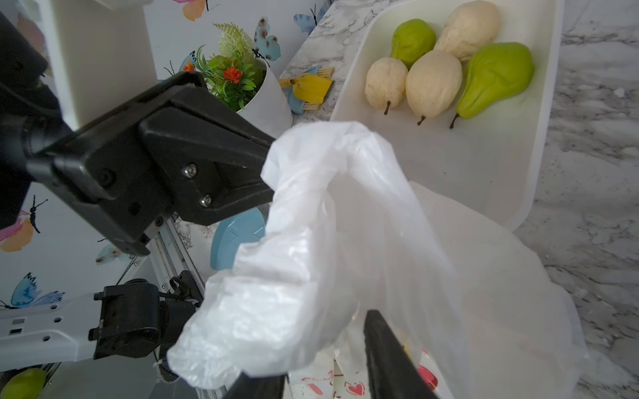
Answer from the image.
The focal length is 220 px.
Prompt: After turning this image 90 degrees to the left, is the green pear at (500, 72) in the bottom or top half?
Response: Top

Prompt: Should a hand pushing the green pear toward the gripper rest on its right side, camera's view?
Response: Yes

